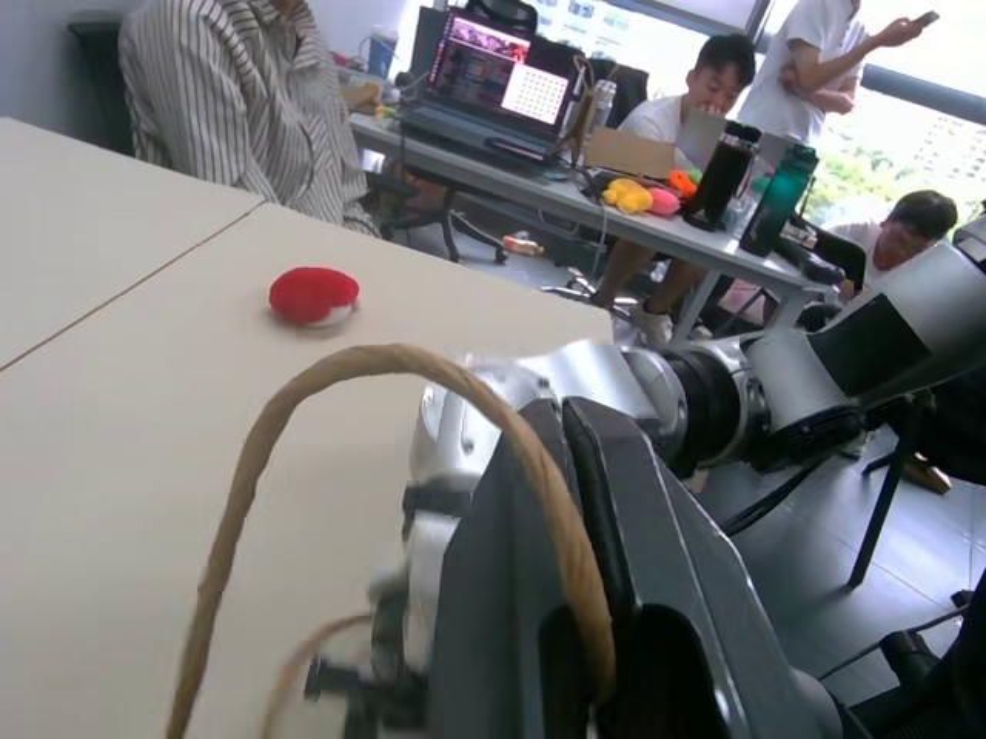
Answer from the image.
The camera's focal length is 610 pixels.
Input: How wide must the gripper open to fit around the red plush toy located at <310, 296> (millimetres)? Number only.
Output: 67
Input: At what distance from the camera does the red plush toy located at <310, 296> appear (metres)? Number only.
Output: 0.475
